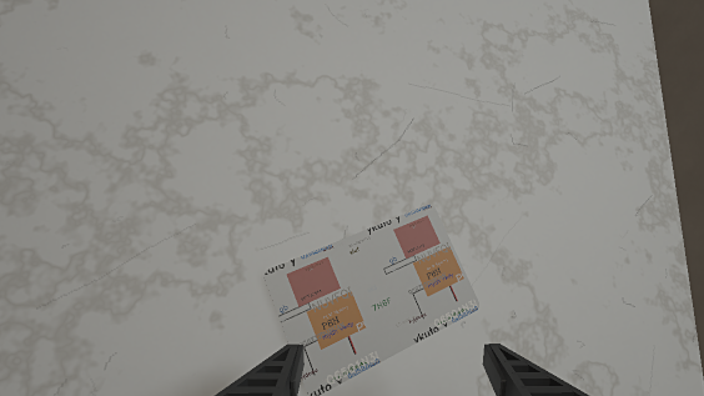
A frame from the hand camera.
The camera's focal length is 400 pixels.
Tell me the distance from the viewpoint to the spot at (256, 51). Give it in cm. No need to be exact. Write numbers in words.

nineteen centimetres

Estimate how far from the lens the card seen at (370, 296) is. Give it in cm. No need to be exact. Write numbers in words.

seventeen centimetres

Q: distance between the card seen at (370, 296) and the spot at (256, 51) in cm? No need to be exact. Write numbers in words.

thirteen centimetres

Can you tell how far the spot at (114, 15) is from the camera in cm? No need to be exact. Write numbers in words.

eighteen centimetres

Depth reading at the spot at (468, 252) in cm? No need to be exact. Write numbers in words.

nineteen centimetres

